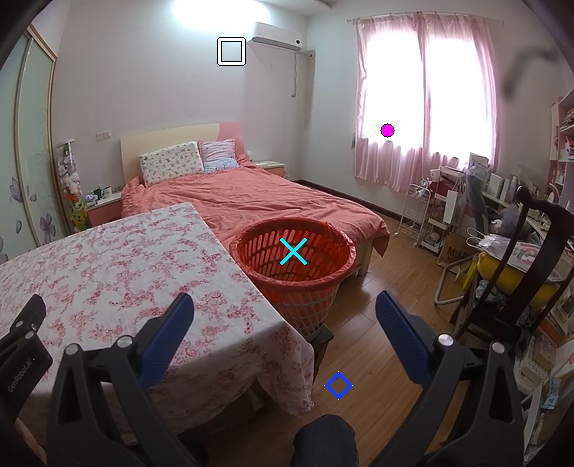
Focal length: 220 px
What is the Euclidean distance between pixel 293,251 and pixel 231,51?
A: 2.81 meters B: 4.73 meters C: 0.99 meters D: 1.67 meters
A
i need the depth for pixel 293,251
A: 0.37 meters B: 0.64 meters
B
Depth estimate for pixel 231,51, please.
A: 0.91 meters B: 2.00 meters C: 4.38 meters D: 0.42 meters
B
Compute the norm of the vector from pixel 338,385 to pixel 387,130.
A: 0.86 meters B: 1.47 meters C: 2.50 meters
C
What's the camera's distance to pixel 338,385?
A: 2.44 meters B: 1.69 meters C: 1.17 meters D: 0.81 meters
D
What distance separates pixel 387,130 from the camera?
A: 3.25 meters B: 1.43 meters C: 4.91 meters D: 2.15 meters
D
